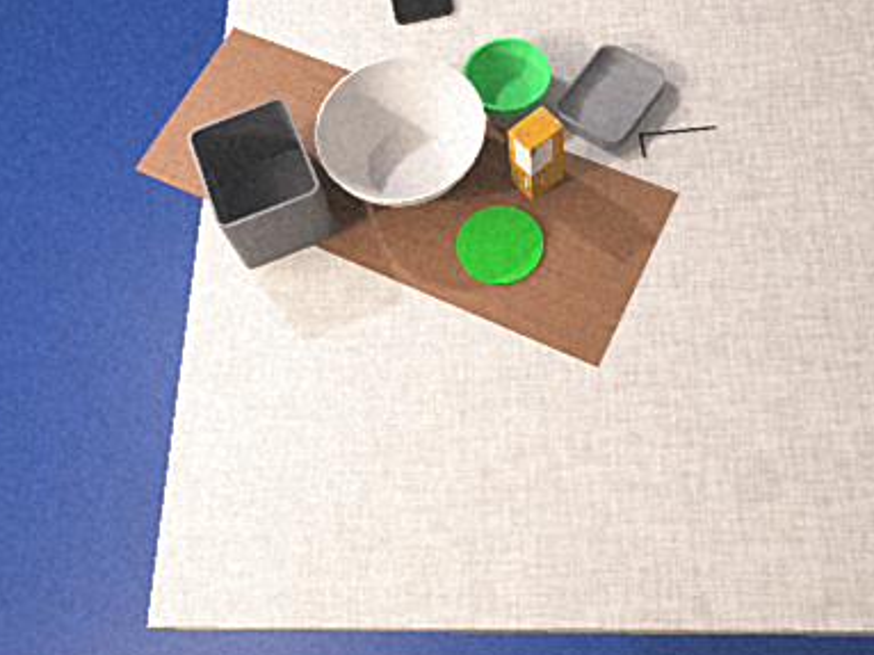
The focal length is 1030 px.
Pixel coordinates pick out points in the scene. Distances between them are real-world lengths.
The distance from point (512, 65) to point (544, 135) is 18 cm.
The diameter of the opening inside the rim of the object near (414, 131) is 17 cm.
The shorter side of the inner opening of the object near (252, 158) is 10 cm.
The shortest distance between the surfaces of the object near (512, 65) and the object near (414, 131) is 2 cm.
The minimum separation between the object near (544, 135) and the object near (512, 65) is 4 cm.
